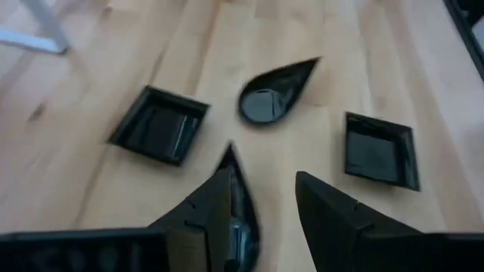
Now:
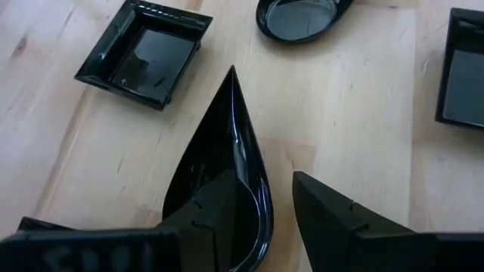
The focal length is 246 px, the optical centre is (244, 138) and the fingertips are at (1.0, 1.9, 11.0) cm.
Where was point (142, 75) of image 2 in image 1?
[159, 141]
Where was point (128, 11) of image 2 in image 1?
[145, 94]
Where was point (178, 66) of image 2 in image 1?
[187, 136]
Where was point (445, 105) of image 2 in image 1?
[349, 163]
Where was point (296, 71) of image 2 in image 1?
[264, 141]
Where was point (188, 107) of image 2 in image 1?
[193, 164]
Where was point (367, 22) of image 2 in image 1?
[303, 113]
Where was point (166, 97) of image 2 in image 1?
[180, 157]
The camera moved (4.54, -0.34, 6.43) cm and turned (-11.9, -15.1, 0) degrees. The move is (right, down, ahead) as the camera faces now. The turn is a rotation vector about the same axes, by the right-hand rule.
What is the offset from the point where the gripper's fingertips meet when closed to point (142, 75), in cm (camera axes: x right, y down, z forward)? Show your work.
Same point in image 1: (159, 141)
Lens distortion: small
Corrected for the turn = (159, 141) rotated by (11.9, 15.1, 0) degrees = (226, 90)
Parallax in x = 226 - 142 = 84 px
Pixels from centre = 226 - 244 = -18 px
Depth = (focal length * move right - pixels from centre * move ahead) / parallax = (246 * 4.54 - (-18) * 6.43) / 84 = (1116.84 - (-115.74)) / 84 = 1232.58 / 84 = 14.7 cm
Right of the camera = (x - centre x) * depth / focal length = (142 - 244) * 14.7 / 246 = -6.1 cm
Down from the camera = (y - centre y) * depth / focal length = (75 - 138) * 14.7 / 246 = -3.8 cm
Offset = (right, down, depth) - fingertips = (-6.1, -3.8, 14.7) - (1.0, 1.9, 11.0) = (-7.1, -5.7, 3.7) cm
Is that point where the fingertips would close? no
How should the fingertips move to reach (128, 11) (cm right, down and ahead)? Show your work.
Same point in image 1: (145, 94)
Lens distortion: small
Corrected for the turn = (145, 94) rotated by (11.9, 15.1, 0) degrees = (211, 43)
Parallax in x = 211 - 128 = 83 px
Pixels from centre = 211 - 244 = -33 px
Depth = (focal length * move right - pixels from centre * move ahead) / parallax = (246 * 4.54 - (-33) * 6.43) / 83 = (1116.84 - (-212.19)) / 83 = 1329.03 / 83 = 16.0 cm
Right of the camera ≈ -7.7 cm
Down from the camera ≈ -8.4 cm
Offset = (right, down, depth) - fingertips = (-7.7, -8.4, 16.0) - (1.0, 1.9, 11.0) = (-8.7, -10.3, 5.0) cm
Is that point where the fingertips would close? no
